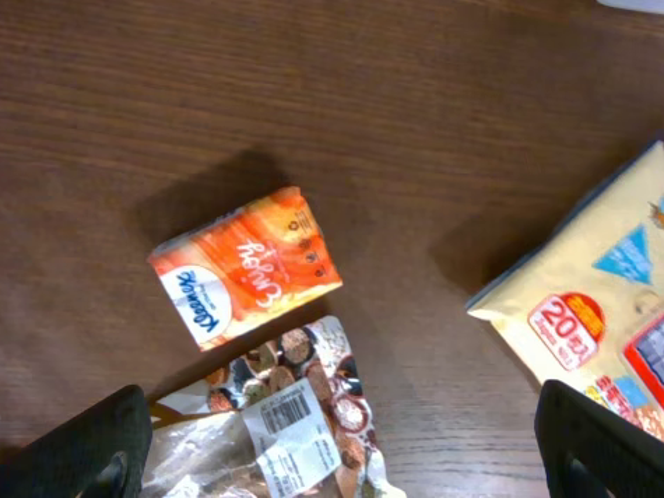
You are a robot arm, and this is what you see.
Select right or left: which side of the packet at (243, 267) is the blue label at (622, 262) on in the image?
A. right B. left
Answer:
A
Would the gripper's fingertips stop short of the blue label on a forward move of 300 mm?
A. No B. Yes
Answer:
A
